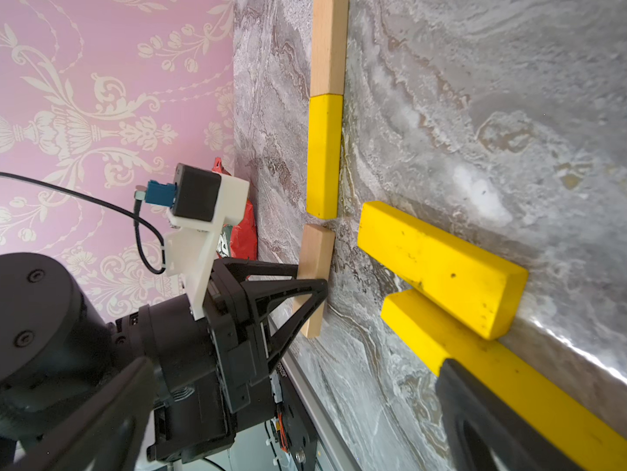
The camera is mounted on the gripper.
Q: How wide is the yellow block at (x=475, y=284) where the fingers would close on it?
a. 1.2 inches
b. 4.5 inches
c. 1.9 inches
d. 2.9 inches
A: a
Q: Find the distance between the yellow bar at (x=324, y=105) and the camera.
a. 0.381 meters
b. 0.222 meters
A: b
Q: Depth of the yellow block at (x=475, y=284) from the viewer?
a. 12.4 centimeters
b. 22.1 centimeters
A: a
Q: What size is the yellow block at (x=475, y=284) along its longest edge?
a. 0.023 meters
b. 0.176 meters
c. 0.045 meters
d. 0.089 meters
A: d
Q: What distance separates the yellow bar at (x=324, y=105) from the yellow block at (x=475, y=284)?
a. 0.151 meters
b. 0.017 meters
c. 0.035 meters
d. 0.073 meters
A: a
